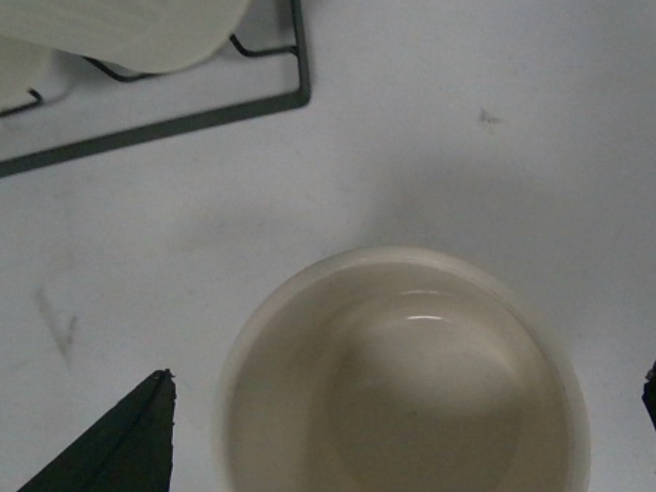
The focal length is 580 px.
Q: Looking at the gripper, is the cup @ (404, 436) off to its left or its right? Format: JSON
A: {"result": "right"}
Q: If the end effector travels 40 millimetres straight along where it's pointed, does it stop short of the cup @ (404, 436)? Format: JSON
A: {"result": true}
